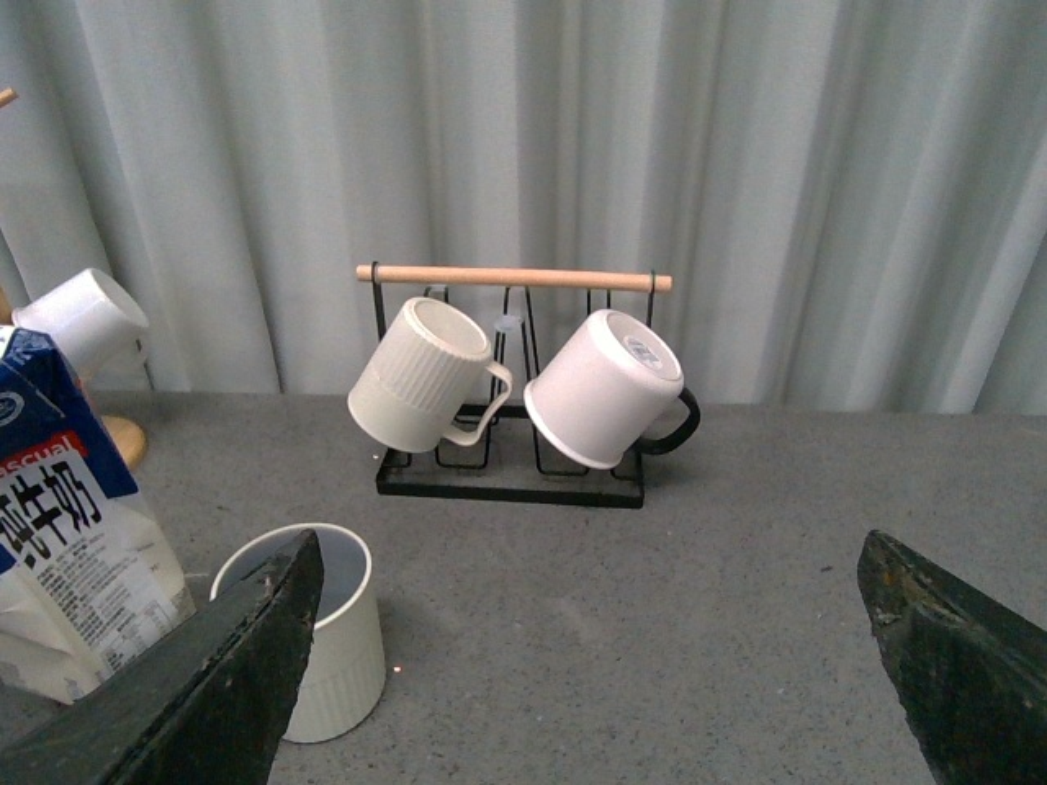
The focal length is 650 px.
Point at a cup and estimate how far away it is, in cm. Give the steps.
Position in the image: (431, 358)
Endpoints: (394, 449), (474, 321)
Apparent span = √((474 - 394)² + (449 - 321)²) = 151 px
True span ≈ 11.6 cm
Distance = focal length × true span / apparent span = 650 × 11.6 / 151 = 49.9 cm
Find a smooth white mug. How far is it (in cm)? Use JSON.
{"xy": [615, 375], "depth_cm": 44.6}
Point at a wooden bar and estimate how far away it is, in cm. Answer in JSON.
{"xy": [390, 273], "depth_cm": 52.0}
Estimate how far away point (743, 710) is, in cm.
38.0
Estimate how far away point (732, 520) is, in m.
0.525
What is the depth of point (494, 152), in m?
0.575
